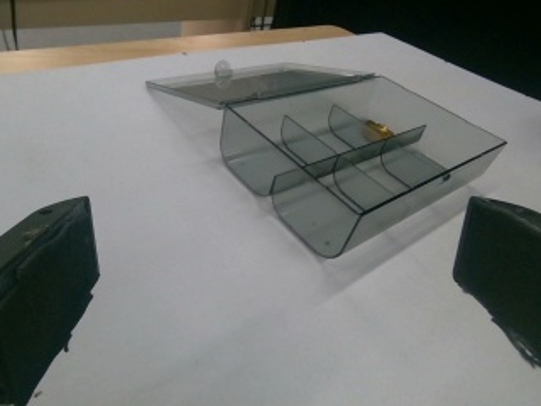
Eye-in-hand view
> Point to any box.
<350, 170>
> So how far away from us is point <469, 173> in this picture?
Its depth is about 28.1 cm.
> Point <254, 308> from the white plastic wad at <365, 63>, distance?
I can't find the white plastic wad in this picture.
